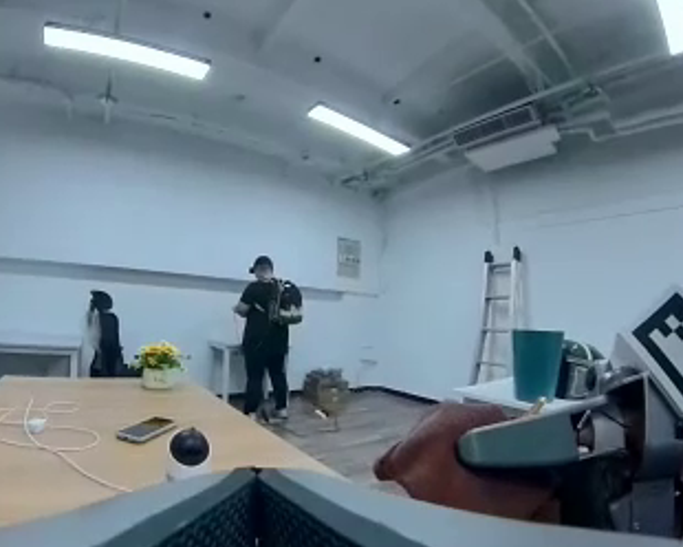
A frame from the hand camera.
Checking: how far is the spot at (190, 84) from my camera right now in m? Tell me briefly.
Around 2.87 m.
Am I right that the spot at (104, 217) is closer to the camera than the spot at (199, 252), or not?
Yes.
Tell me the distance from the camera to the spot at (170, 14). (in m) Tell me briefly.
Approximately 2.08 m.
